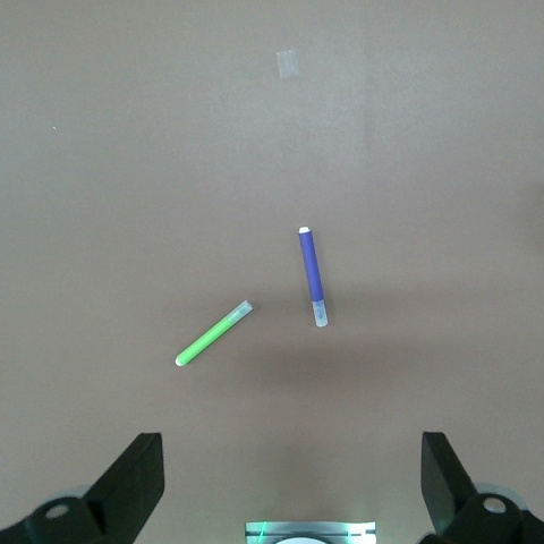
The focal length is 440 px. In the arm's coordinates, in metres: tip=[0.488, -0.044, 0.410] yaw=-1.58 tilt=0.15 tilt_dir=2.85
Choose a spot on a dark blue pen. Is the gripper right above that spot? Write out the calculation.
Dark blue pen: at (306, 235)
Going straight down, the gripper lands at: (326, 250)
Error right in the image ≈ -0.024 m
Error up in the image ≈ 0.021 m
Image right, in the arm's axes = (cos(yaw), sin(yaw)) = (cos(-1.58), sin(-1.58)) = (-0.009, -1.000)
Image up, in the arm's axes = (-sin(yaw), cos(yaw)) = (1.000, -0.009)
Move = error right × image right + error up × image up = -0.024 × (-0.009, -1.000) + 0.021 × (1.000, -0.009) = (0.021, 0.024) m
New position = tip + move = (0.488, -0.044) + (0.021, 0.024) = (0.509, -0.020) m
Distance to move = √(0.021² + 0.024²) = 0.032 m
Lined up (within 0.02 m)? 0.032 ≥ 0.02, so no
